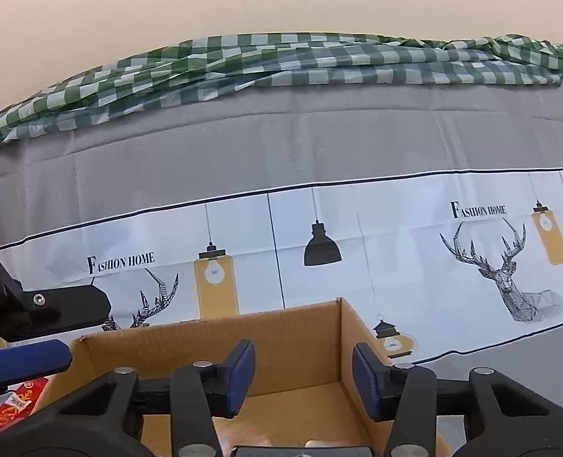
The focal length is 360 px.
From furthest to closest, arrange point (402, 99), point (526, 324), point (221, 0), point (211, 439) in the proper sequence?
1. point (221, 0)
2. point (402, 99)
3. point (526, 324)
4. point (211, 439)

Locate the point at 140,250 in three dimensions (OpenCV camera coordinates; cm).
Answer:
(-22.1, 3.1, 53.4)

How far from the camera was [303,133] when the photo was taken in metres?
0.562

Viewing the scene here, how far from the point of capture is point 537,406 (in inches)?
2.32

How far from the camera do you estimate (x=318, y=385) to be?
1.178ft

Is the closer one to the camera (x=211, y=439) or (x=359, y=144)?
(x=211, y=439)

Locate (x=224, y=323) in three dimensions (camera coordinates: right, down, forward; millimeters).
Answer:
(-54, 87, 323)

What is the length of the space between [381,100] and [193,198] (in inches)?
13.90

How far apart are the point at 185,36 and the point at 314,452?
30.63 inches

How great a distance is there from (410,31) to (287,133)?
17.16 inches

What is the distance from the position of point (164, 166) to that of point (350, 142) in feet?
0.975

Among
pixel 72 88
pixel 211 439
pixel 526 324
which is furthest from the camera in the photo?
pixel 72 88

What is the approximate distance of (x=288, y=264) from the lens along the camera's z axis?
54.2cm

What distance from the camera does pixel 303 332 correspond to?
1.107 feet

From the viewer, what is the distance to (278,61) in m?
0.551

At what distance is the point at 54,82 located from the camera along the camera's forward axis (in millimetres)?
634

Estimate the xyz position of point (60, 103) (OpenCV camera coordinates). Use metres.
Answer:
(-0.364, -0.213, 0.487)

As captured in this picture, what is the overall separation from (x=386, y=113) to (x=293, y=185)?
20.8 centimetres

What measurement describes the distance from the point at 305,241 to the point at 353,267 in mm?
82

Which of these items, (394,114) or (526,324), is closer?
(526,324)

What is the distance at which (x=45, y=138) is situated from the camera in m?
0.514

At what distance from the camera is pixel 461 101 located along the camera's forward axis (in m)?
0.595
